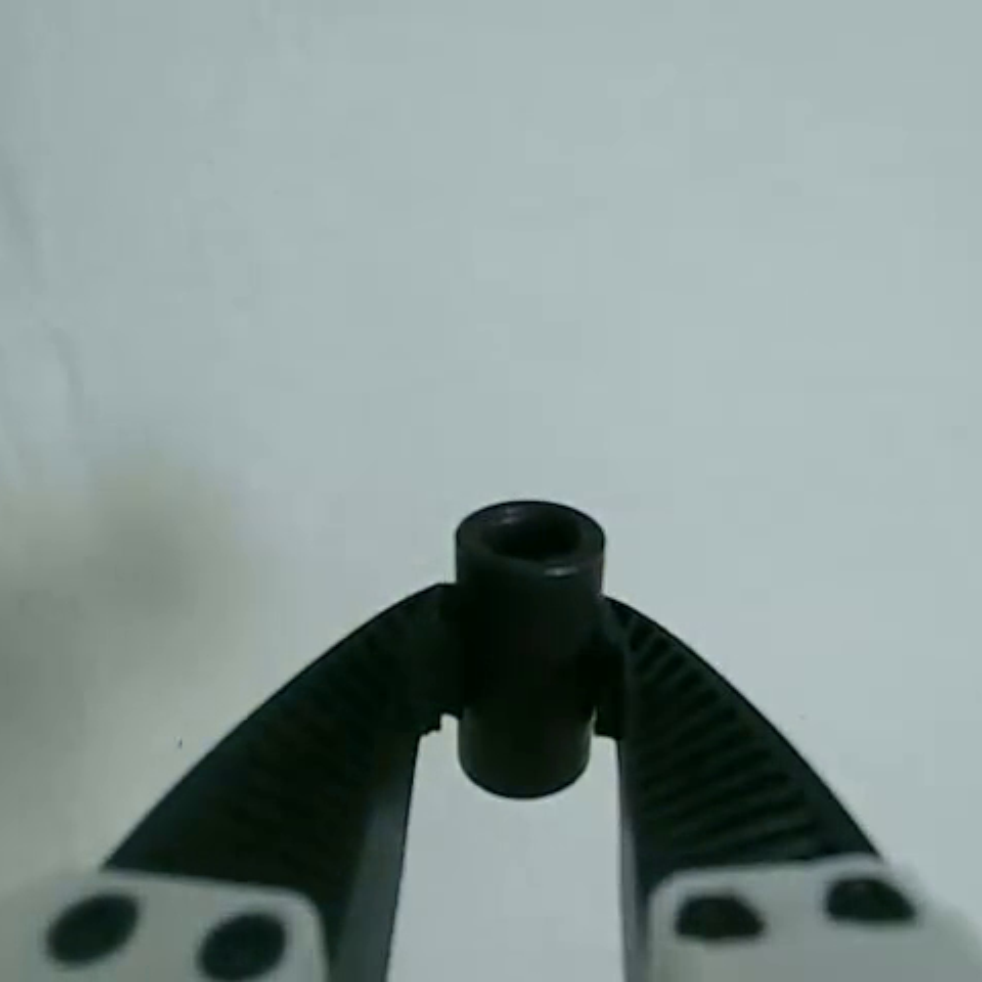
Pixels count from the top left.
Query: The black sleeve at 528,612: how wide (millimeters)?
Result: The black sleeve at 528,612: about 21 millimeters.
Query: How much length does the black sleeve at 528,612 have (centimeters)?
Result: I'd say 4.3 centimeters.
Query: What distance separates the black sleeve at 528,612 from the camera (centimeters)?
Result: 11.9 centimeters from the camera.
